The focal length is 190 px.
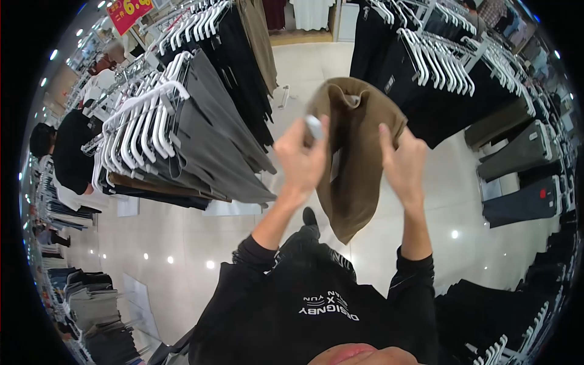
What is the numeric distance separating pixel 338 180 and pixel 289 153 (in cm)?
30.7

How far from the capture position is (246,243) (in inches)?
14.98

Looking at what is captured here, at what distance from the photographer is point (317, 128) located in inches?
9.32

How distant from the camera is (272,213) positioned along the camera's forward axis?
0.338 m

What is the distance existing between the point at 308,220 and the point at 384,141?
1373 millimetres

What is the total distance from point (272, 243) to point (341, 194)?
12.51 inches

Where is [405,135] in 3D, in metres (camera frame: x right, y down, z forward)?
(0.146, -0.079, 0.240)

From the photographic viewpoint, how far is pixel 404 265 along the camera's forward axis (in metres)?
0.372

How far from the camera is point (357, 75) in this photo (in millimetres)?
1282

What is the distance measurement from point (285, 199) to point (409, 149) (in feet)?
0.702

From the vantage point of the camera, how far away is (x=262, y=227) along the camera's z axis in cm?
34.7

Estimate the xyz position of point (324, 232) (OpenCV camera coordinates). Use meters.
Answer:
(0.157, 0.382, 1.592)

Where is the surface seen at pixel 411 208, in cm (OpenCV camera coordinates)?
(16.9, 3.2, 26.5)

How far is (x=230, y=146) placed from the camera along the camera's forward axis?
70.8 cm

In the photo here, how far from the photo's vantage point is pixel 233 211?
5.356 feet

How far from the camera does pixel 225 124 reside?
2.243 ft
